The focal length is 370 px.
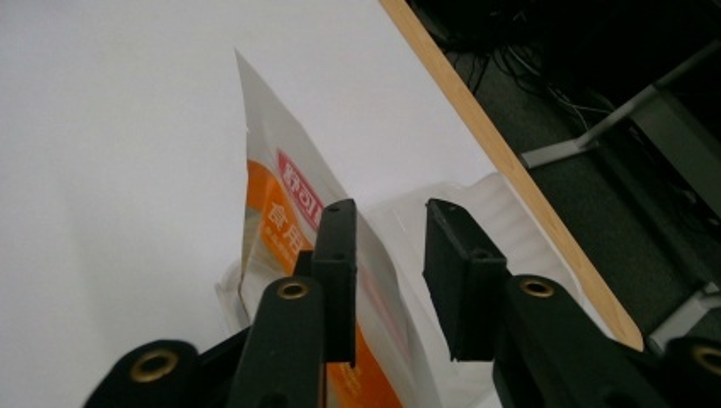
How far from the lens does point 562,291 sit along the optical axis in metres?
0.068

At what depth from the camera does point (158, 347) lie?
0.188 feet

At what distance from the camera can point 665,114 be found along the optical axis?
54.15 inches

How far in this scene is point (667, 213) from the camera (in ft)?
5.629

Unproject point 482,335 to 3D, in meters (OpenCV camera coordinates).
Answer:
(0.026, 0.028, 0.078)

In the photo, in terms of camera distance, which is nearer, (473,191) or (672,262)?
(473,191)

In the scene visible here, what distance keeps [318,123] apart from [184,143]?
5.21 inches

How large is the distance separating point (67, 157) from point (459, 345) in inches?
13.33

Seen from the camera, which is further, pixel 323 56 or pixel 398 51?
pixel 398 51

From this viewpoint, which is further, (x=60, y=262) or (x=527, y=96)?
(x=527, y=96)

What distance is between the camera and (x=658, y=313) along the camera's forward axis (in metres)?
1.411

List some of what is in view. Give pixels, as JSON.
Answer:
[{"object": "white-and-orange printed film lid", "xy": [291, 223]}]

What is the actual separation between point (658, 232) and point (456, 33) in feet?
4.271

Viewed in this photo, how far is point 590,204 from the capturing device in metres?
1.567

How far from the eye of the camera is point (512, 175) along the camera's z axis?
47.8 cm

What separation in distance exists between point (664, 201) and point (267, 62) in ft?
6.762

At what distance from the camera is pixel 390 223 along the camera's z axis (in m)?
0.357

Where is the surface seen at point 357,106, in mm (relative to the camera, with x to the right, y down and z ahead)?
(-2, -110, 418)
